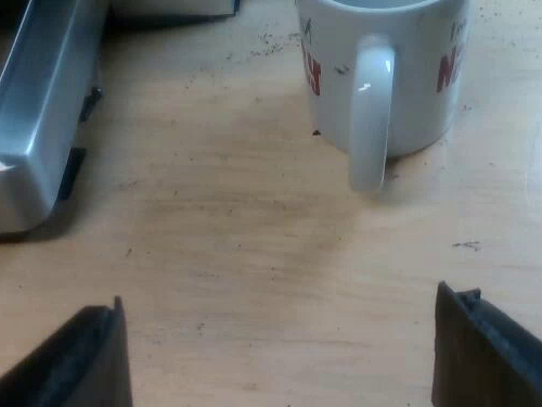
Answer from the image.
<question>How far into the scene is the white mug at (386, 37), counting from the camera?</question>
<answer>27.9 cm.</answer>
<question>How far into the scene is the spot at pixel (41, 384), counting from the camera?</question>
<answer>8.1 cm.</answer>
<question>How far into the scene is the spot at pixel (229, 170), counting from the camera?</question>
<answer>35.7 cm.</answer>
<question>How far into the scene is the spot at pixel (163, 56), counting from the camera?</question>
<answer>41.9 cm.</answer>
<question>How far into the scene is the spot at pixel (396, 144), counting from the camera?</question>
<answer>33.9 cm.</answer>
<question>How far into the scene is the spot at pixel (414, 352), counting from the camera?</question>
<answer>28.3 cm.</answer>
